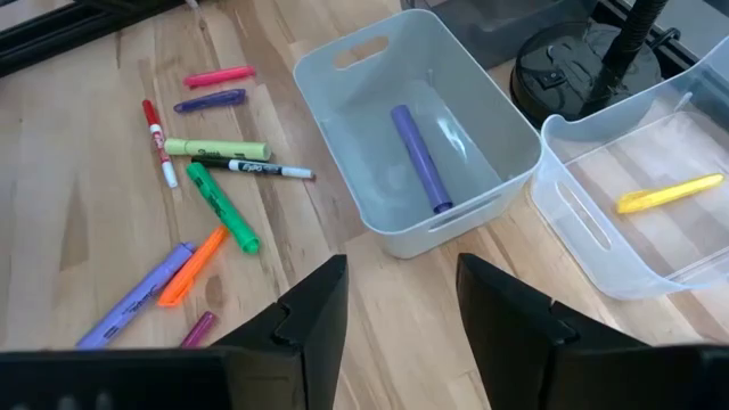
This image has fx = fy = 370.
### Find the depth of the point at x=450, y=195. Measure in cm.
roughly 33.1 centimetres

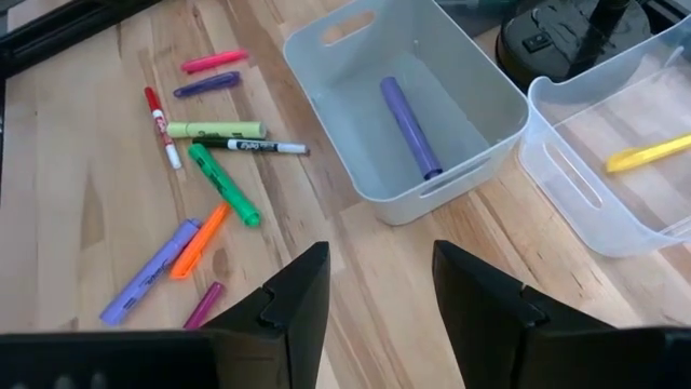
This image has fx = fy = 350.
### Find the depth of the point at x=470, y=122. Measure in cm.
roughly 33.2 centimetres

